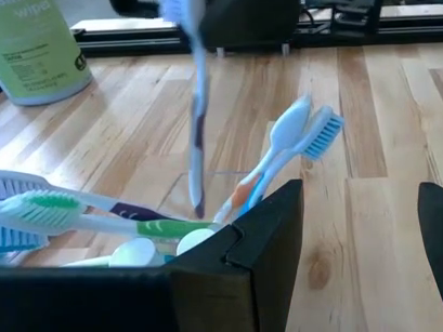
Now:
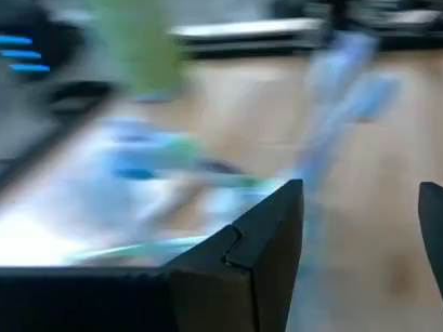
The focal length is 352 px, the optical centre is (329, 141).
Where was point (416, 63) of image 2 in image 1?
[329, 60]
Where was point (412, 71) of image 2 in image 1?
[326, 69]
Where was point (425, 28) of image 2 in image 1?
[338, 25]
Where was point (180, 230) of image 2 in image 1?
[69, 258]
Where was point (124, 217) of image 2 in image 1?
hidden
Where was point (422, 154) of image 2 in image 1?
[339, 152]
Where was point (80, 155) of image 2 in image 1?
out of view
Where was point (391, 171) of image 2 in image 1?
[309, 171]
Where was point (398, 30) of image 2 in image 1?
[312, 27]
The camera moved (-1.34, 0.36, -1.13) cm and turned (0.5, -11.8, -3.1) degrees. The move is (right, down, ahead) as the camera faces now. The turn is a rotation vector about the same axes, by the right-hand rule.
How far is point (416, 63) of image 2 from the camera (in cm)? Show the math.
In image 1: (329, 60)
Lens distortion: small
Corrected for the turn = (329, 60) rotated by (-0.5, 11.8, 3.1) degrees = (407, 64)
Disparity in x = 407 - 416 = -9 px, too small to triangulate
Depth ~ 54.5 cm
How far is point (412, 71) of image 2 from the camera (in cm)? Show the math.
In image 1: (326, 69)
Lens distortion: small
Corrected for the turn = (326, 69) rotated by (-0.5, 11.8, 3.1) degrees = (403, 73)
Disparity in x = 403 - 412 = -9 px, too small to triangulate
Depth ~ 52.6 cm
